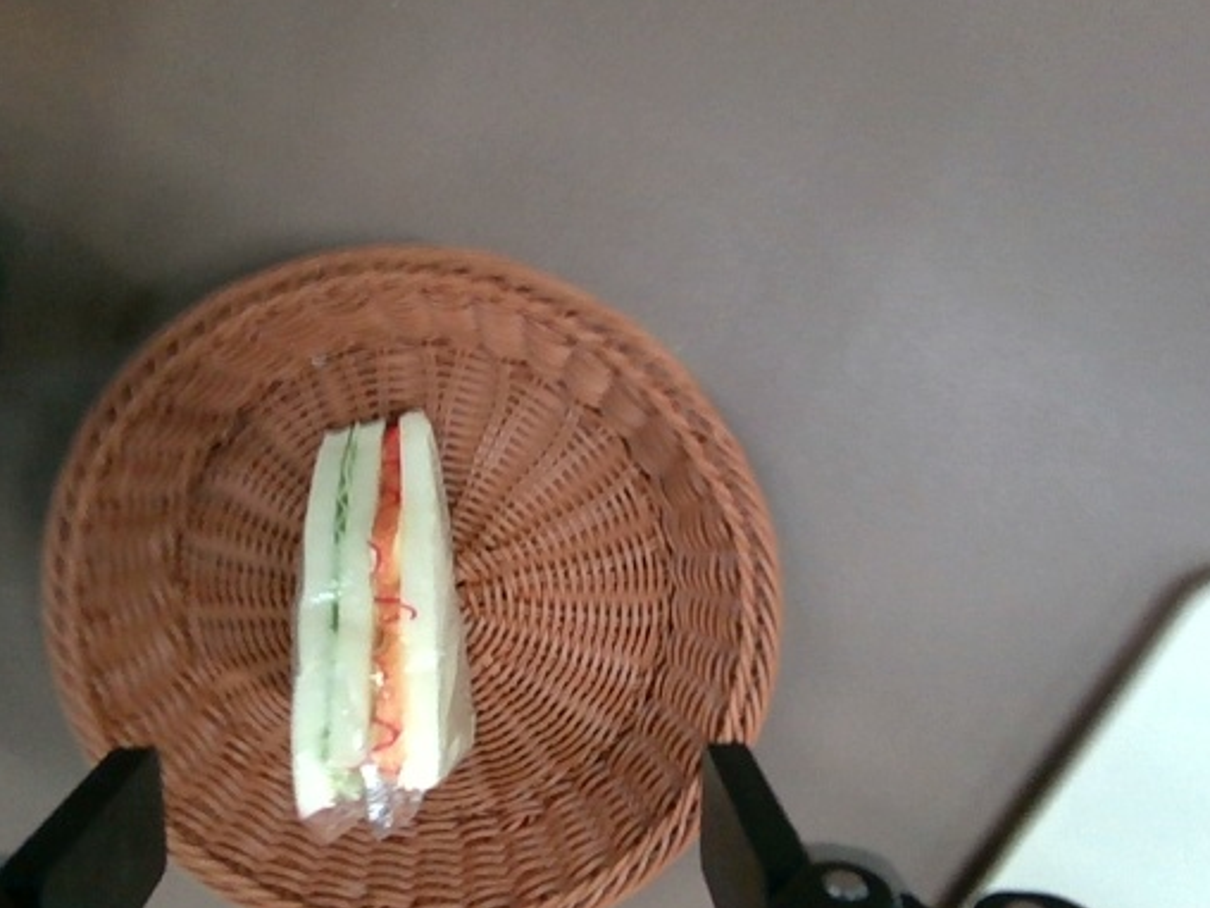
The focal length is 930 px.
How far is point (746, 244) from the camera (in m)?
0.39
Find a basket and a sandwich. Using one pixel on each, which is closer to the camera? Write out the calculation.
Basket: pixel (596, 587), depth: about 39.9 cm
Sandwich: pixel (377, 620), depth: about 32.4 cm
Comparison: 32.4 < 39.9
Closer to the camera: sandwich
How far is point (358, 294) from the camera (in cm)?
34.9
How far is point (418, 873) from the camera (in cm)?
40.7
